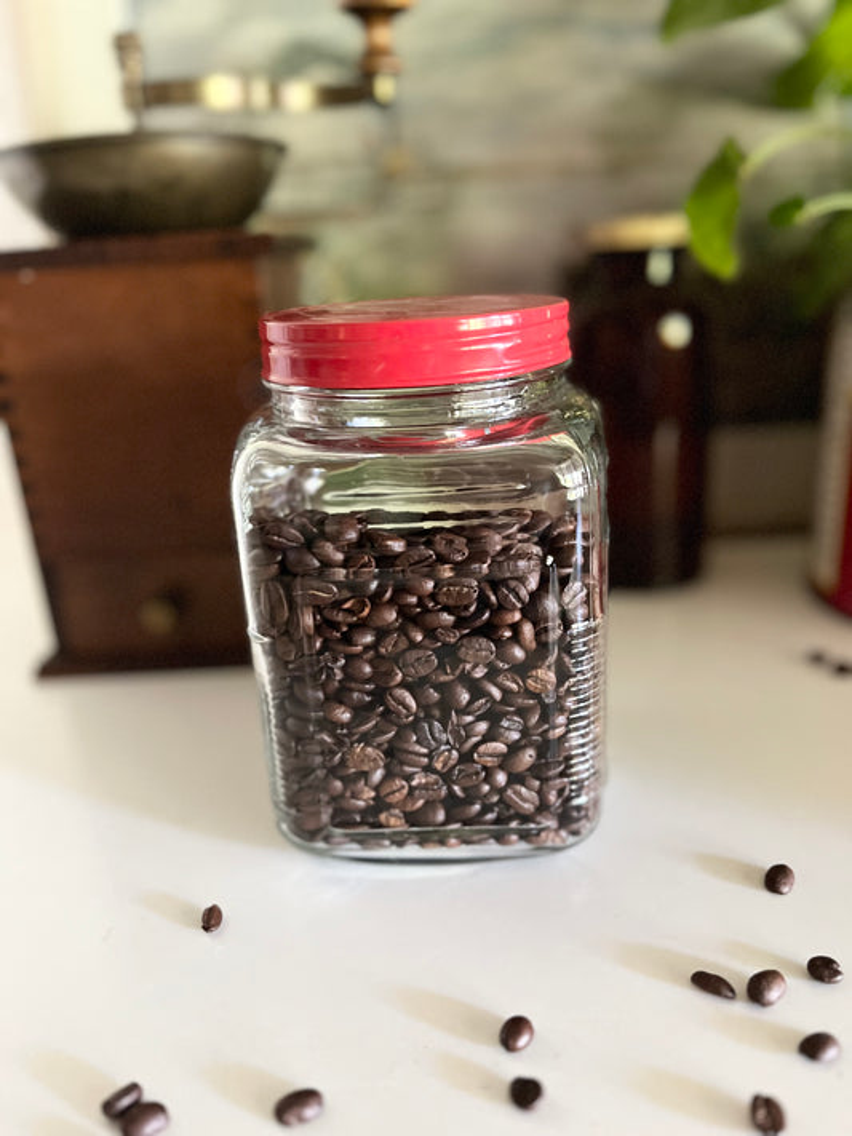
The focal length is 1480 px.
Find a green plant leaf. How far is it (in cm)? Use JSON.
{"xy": [716, 211], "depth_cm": 57.3}
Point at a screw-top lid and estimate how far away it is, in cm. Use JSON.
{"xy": [414, 341], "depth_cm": 41.1}
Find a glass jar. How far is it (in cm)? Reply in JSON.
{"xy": [426, 579], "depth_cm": 43.9}
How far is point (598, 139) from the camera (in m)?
0.69
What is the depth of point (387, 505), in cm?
44.9
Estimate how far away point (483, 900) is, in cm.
44.6
